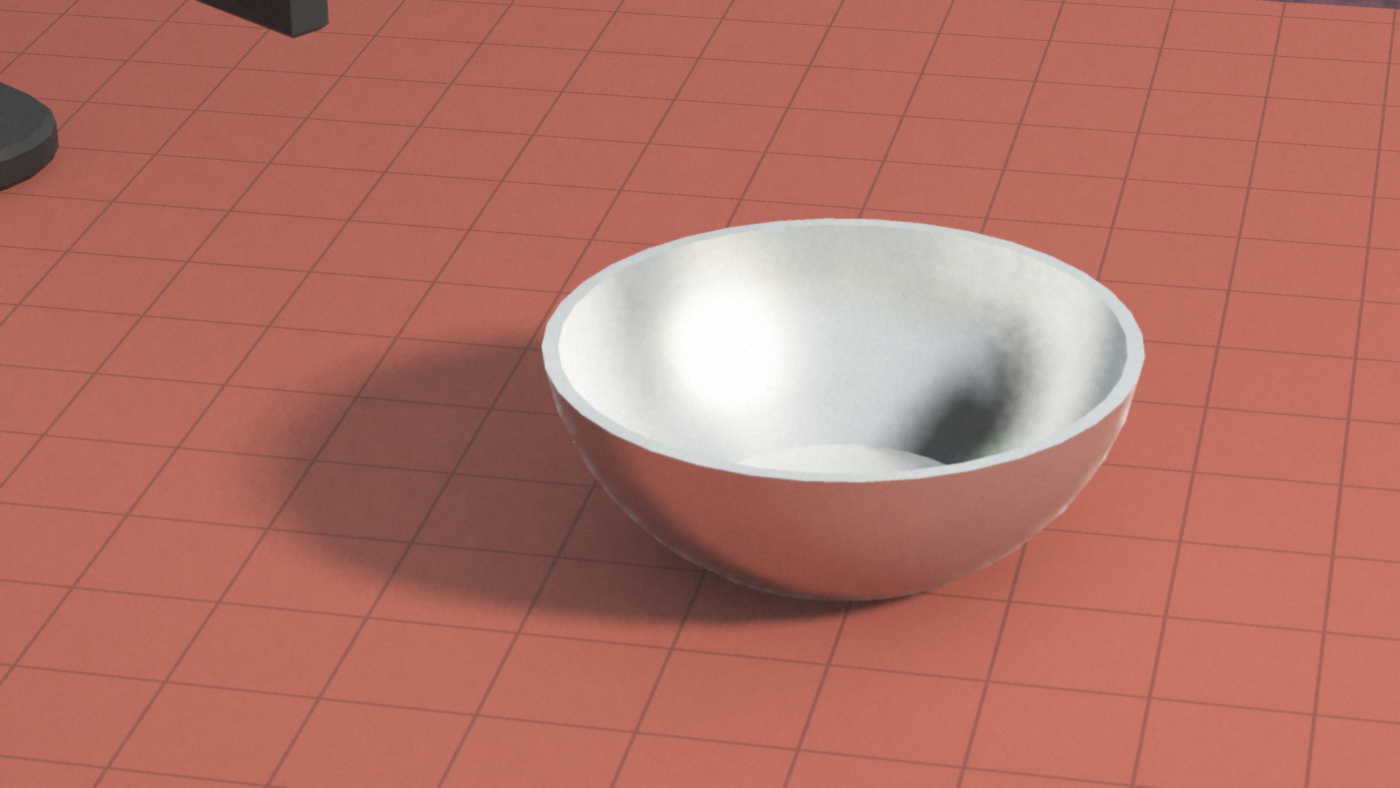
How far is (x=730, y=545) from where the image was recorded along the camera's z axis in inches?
23.70

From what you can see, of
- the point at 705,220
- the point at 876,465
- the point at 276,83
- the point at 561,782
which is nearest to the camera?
the point at 561,782

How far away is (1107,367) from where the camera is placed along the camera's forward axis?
64.1 cm

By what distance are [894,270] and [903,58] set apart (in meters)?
0.198

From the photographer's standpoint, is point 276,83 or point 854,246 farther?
point 276,83

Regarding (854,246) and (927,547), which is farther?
(854,246)

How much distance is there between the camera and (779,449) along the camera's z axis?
67.2 cm

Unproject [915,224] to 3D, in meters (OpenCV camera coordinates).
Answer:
(0.042, -0.033, 0.678)

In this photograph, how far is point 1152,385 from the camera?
27.75 inches

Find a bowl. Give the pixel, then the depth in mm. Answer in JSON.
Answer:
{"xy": [842, 395], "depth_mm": 678}

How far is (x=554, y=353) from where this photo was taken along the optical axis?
62.9 cm

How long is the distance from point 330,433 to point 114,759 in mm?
120

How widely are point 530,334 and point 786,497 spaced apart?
15.3 cm

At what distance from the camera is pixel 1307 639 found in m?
0.616

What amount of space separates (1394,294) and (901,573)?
0.607ft

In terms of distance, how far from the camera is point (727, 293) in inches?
26.62

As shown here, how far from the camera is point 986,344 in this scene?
67.1 cm

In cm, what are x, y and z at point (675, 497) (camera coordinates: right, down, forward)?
(-0.4, 1.8, 59.9)
